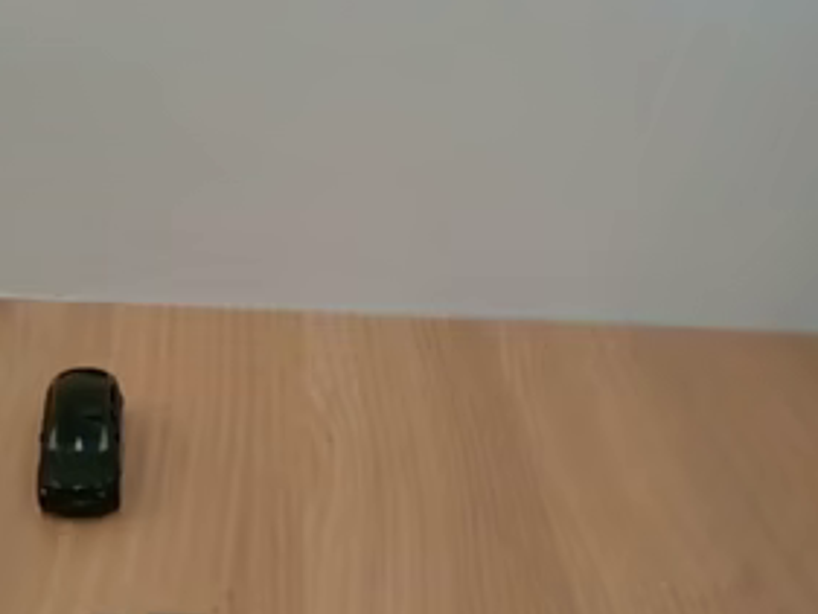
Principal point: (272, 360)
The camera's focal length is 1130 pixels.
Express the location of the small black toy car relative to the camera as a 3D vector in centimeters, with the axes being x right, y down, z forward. (-6.5, 2.6, 38.1)
